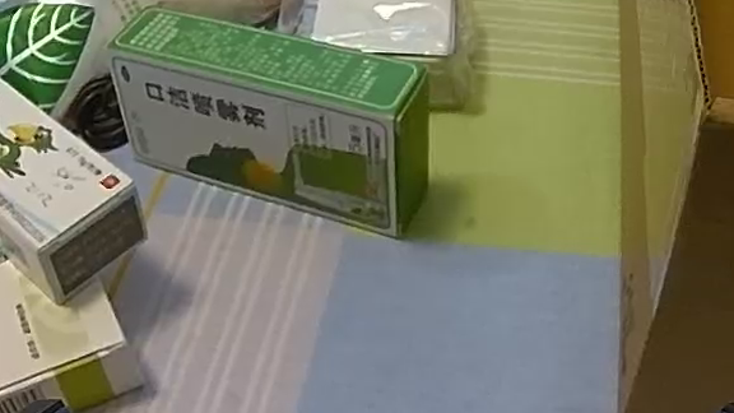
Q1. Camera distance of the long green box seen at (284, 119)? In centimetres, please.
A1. 32.1 cm from the camera.

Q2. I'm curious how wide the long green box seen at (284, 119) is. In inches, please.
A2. roughly 2.4 in

